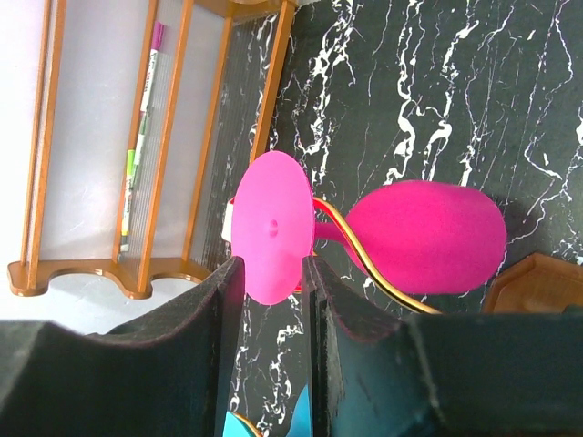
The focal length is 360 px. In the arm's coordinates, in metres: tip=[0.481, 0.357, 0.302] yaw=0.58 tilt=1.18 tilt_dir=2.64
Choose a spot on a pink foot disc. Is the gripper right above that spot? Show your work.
Pink foot disc: at (271, 222)
Spot straight below the gripper: (296, 261)
Error right in the picture ≈ -0.018 m
Error up in the picture ≈ 0.018 m
Picture right, in the arm's axes = (cos(yaw), sin(yaw)) = (cos(0.58), sin(0.58)) = (0.836, 0.548)
Picture up, in the arm's axes = (-sin(yaw), cos(yaw)) = (-0.548, 0.836)
Move = error right · picture right + error up · picture up = -0.018 · (0.836, 0.548) + 0.018 · (-0.548, 0.836) = (-0.025, 0.005) m
New position = tip + move = (0.481, 0.357) + (-0.025, 0.005) = (0.456, 0.362) m
Distance to move = √((-0.025)² + 0.005²) = 0.025 m
Lined up (within 0.02 m)? 0.025 ≥ 0.02, so no
